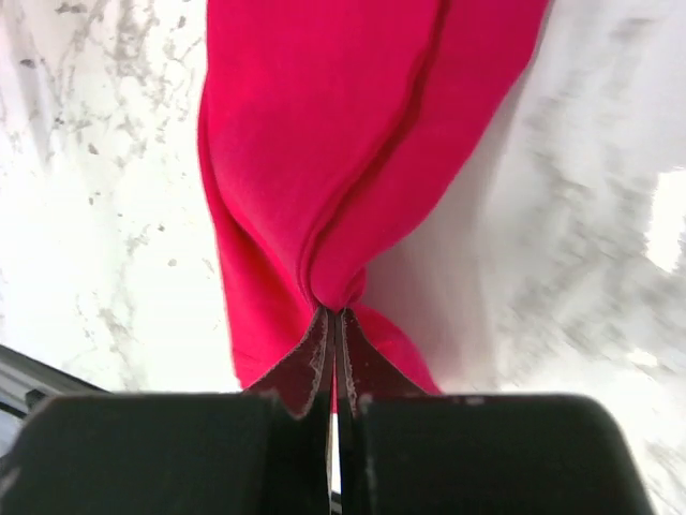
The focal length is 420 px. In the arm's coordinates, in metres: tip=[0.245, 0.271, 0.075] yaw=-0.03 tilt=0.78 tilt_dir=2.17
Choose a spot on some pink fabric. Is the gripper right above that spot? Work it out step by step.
Pink fabric: at (343, 141)
Going straight down, the gripper lands at: (404, 271)
Offset right in the image: about -0.023 m
Offset up in the image: about 0.061 m
Image right, in the arm's axes = (cos(yaw), sin(yaw)) = (cos(-0.03), sin(-0.03)) = (1.000, -0.030)
Image up, in the arm's axes = (-sin(yaw), cos(yaw)) = (0.030, 1.000)
Move = offset right * image right + offset up * image up = -0.023 * (1.000, -0.030) + 0.061 * (0.030, 1.000) = (-0.021, 0.062) m
New position = tip + move = (0.245, 0.271) + (-0.021, 0.062) = (0.224, 0.333) m
Length of the move = sqrt((-0.021)^2 + 0.062^2) = 0.065 m
Lined up (within 0.02 m)? 0.065 >= 0.02, so no
